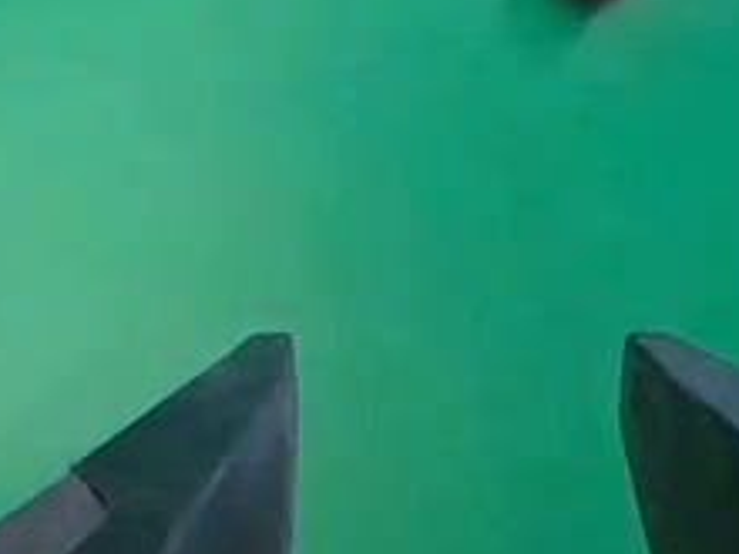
Checking: how far is the spot at (445, 186) from my camera right now?
Answer: 28.1 cm.
Give me the depth of the spot at (250, 75).
Answer: 26.8 cm.
Which lies at a shorter distance from the camera: the spot at (21, 199) or the spot at (549, 337)?
Answer: The spot at (21, 199).
